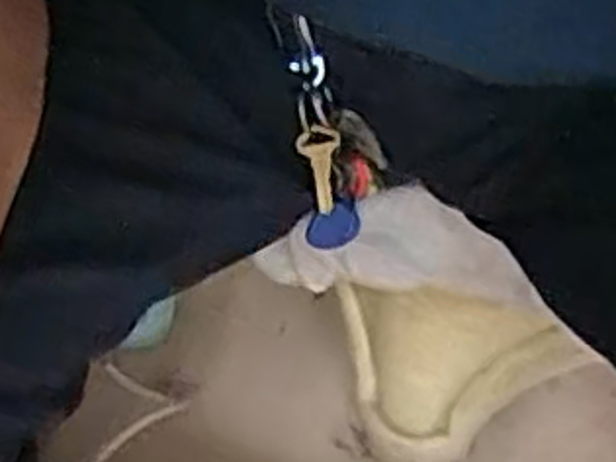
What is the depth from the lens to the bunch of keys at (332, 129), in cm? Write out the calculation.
Edge pixels: (302, 16), (325, 251)
Physical size parallel to the image plane ≈ 12.2 cm
Size in the image = √((325 − 302)² + (251 − 16)²) = 236 px
Focal length ≈ 1090 px
Depth = focal length × physical size ÷ size in the image = 1090 × 12.2 ÷ 236 = 56.3 cm
